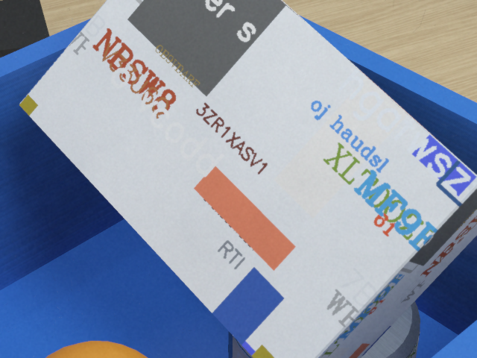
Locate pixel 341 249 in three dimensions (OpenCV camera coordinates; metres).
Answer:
(0.038, 0.026, 0.415)

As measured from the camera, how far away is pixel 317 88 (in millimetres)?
427

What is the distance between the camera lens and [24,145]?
528mm

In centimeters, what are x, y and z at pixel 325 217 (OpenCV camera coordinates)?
(3.2, 1.4, 41.9)

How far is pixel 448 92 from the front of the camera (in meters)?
0.49

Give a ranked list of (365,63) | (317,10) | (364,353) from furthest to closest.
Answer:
1. (317,10)
2. (365,63)
3. (364,353)

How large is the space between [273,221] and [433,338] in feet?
0.49

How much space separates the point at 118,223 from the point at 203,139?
17.4 centimetres

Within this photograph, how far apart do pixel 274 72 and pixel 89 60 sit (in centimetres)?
8.1

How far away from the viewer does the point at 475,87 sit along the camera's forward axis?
2.360 feet

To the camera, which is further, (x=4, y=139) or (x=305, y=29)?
(x=4, y=139)

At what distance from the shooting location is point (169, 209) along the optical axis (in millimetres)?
443

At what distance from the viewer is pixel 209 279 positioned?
43.2cm

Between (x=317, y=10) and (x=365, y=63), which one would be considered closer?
(x=365, y=63)

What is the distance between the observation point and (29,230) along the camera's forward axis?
1.827 feet

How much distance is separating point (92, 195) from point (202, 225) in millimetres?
155

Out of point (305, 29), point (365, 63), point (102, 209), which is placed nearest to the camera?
point (305, 29)

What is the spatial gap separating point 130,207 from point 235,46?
75 millimetres

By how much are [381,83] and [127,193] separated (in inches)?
5.14

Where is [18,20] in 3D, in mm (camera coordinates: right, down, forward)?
(-140, -101, 725)

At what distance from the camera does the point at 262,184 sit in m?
0.43

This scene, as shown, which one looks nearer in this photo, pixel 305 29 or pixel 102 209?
pixel 305 29

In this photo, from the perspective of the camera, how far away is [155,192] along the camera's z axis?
44.6cm
